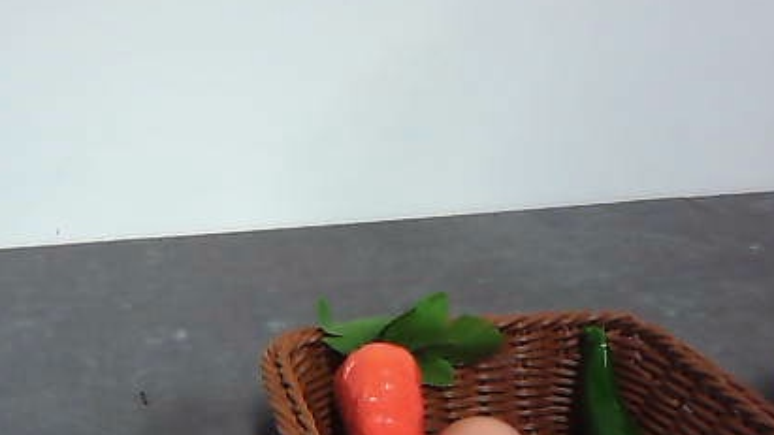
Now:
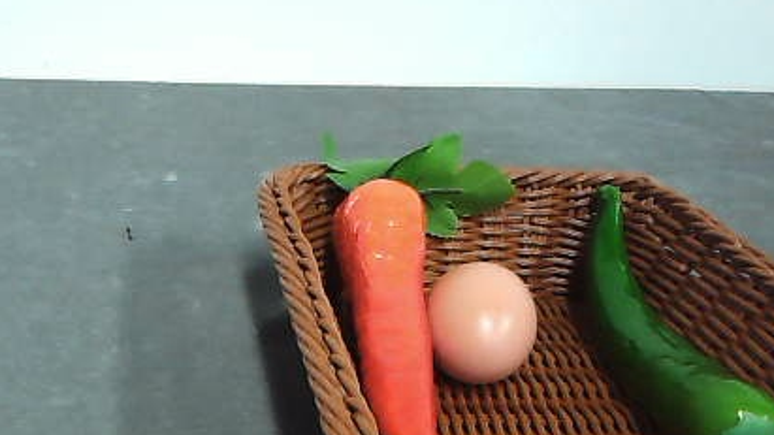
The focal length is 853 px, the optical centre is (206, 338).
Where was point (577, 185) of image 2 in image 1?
[564, 327]
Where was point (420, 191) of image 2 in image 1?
[414, 349]
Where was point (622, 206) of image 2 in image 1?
[609, 345]
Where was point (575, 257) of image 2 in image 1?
[571, 395]
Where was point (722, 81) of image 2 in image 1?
[704, 188]
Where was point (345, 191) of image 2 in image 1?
[342, 354]
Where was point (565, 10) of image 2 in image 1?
[542, 138]
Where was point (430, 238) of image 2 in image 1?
[429, 388]
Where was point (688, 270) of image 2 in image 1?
[680, 405]
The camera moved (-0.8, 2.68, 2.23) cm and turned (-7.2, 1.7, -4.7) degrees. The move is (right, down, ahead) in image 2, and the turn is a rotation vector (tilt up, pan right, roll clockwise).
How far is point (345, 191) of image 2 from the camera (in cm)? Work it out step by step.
Match in image 1: (342, 354)
Lens distortion: small
Corrected for the turn = (342, 354) rotated by (7.2, -1.7, 4.7) degrees = (319, 257)
Shift in y = 257 - 191 = 66 px
Pixels from centre = 257 - 338 = -81 px
Depth = (focal length × move down - pixels from centre × move ahead) / shift = (853 × 2.68 - (-81) × 2.23) / 66 = (2286.04 - (-180.63)) / 66 = 2466.67 / 66 = 37.4 cm
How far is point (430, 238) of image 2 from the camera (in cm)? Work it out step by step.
Match in image 1: (429, 388)
Lens distortion: small
Corrected for the turn = (429, 388) rotated by (7.2, -1.7, 4.7) degrees = (402, 298)
Shift in y = 298 - 238 = 60 px
Pixels from centre = 298 - 338 = -40 px
Depth = (focal length × move down - pixels from centre × move ahead) / shift = (853 × 2.68 - (-40) × 2.23) / 60 = (2286.04 - (-89.2)) / 60 = 2375.24 / 60 = 39.6 cm
